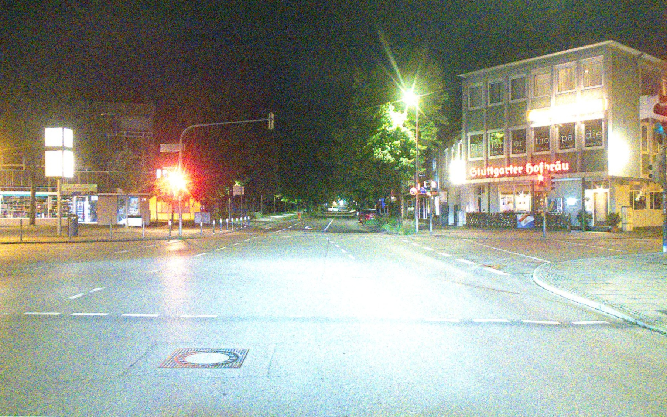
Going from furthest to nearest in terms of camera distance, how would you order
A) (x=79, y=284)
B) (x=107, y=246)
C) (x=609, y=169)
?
(x=609, y=169) > (x=107, y=246) > (x=79, y=284)

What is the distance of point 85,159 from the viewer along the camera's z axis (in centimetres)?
4306

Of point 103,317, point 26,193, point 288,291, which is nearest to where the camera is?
point 103,317

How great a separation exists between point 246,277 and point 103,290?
10.6 feet

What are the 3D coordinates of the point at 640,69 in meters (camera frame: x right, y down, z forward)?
(18.48, -7.99, 35.90)

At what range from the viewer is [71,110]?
1735 inches

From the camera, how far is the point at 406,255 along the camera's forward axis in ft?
67.3

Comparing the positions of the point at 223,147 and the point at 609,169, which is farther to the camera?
the point at 223,147

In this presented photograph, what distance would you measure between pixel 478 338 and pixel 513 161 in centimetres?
3266

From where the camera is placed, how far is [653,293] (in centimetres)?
1033

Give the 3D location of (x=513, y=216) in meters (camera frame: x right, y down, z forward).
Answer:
(11.43, 0.50, 37.88)

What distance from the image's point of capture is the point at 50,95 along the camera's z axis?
4446 centimetres

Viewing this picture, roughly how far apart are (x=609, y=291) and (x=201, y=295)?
23.6 feet

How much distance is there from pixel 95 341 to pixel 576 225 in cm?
3528

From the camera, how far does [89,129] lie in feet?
145

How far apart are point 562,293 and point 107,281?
8964 mm

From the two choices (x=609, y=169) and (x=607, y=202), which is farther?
(x=607, y=202)

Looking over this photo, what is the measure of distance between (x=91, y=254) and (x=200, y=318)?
14.1 m

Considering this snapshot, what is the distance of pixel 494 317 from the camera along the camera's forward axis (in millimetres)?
8601

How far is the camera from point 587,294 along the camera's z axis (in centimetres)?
1041

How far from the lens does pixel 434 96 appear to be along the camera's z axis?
39.3 metres

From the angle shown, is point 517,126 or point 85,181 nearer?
point 517,126

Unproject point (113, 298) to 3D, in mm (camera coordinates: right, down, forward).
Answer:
(-3613, 1418, 9797)
